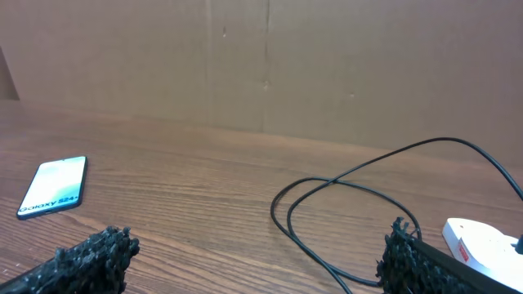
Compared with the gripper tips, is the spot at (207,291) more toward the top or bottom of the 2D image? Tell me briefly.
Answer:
The spot at (207,291) is closer to the bottom edge than the gripper tips.
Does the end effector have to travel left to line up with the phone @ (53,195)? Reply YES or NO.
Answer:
YES.
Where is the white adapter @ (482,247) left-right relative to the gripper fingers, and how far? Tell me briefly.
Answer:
Maybe 25.2 cm to the right.
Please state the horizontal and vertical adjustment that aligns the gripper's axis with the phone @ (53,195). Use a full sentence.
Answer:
It's 31.5 cm to the left and 16.4 cm down in the gripper's frame.
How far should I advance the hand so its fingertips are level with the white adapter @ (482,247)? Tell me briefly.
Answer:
15.3 cm more.
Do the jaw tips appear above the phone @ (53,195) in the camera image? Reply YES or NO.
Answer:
NO.
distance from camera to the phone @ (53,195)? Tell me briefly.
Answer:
Depth: 40.0 cm.
